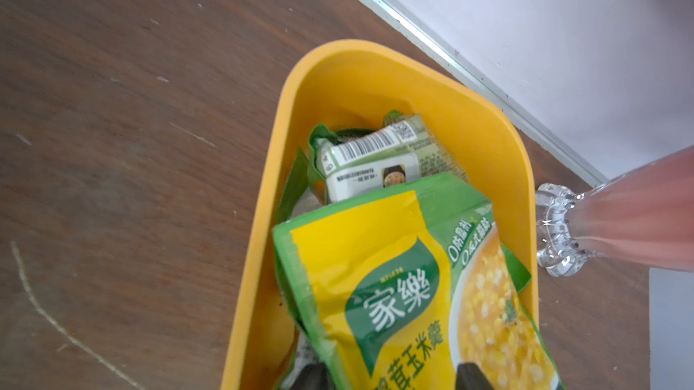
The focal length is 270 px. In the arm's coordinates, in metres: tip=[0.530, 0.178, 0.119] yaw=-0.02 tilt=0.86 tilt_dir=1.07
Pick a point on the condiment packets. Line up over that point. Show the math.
Condiment packets: pixel (373, 161)
Spot straight below the gripper: (311, 335)
Error right in the image ≈ 0.002 m
Error up in the image ≈ 0.081 m
Image right, in the arm's axes = (cos(yaw), sin(yaw)) = (cos(-0.02), sin(-0.02)) = (1.000, -0.020)
Image up, in the arm's axes = (-sin(yaw), cos(yaw)) = (0.020, 1.000)
Move = error right * image right + error up * image up = 0.002 * (1.000, -0.020) + 0.081 * (0.020, 1.000) = (0.004, 0.081) m
Target = tip + move = (0.530, 0.178) + (0.004, 0.081) = (0.534, 0.259) m
Distance to move = sqrt(0.004^2 + 0.081^2) = 0.081 m
Lined up to begin with (within 0.02 m)? 0.081 >= 0.02, so no
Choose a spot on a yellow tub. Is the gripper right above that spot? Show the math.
Yellow tub: pixel (359, 84)
Spot straight below the gripper: (311, 335)
Error right in the image ≈ 0.002 m
Error up in the image ≈ 0.134 m
Image right, in the arm's axes = (cos(yaw), sin(yaw)) = (cos(-0.02), sin(-0.02)) = (1.000, -0.020)
Image up, in the arm's axes = (-sin(yaw), cos(yaw)) = (0.020, 1.000)
Move = error right * image right + error up * image up = 0.002 * (1.000, -0.020) + 0.134 * (0.020, 1.000) = (0.005, 0.134) m
Target = tip + move = (0.530, 0.178) + (0.005, 0.134) = (0.535, 0.312) m
Distance to move = sqrt(0.005^2 + 0.134^2) = 0.134 m
Lined up (within 0.02 m)? 0.134 >= 0.02, so no
